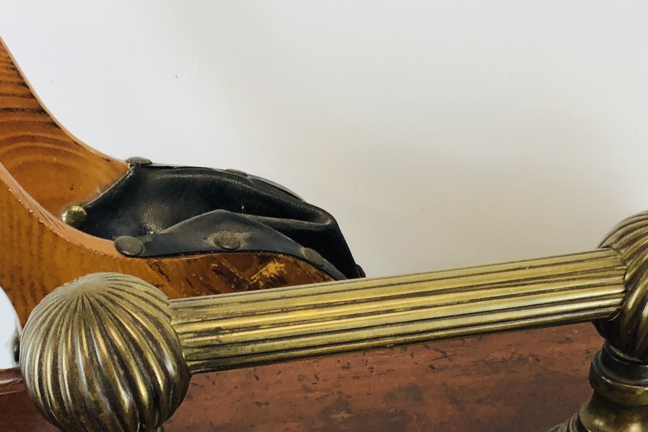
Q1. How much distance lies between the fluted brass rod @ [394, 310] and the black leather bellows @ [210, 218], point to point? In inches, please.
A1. 5.0

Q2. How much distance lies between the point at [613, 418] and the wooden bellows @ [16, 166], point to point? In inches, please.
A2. 8.5

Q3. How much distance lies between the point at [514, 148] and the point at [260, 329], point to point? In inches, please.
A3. 10.7

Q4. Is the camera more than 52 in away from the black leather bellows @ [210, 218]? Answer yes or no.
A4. No

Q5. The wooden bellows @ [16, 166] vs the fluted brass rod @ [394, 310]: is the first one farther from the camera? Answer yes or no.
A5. Yes

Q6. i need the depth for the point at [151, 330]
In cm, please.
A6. 40.3

